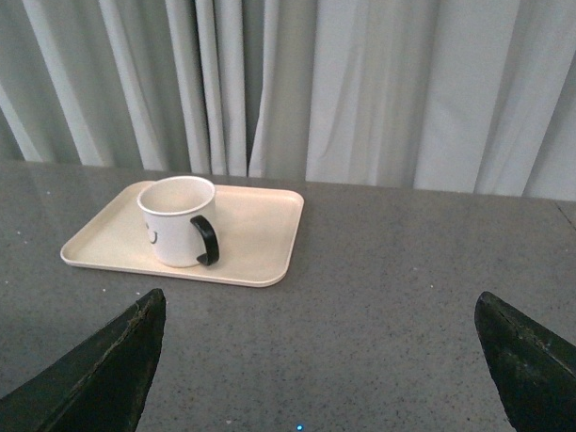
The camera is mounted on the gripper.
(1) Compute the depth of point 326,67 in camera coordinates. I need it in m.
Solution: 0.543
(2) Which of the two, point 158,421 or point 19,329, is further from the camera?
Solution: point 19,329
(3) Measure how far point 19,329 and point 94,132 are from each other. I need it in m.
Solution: 0.417
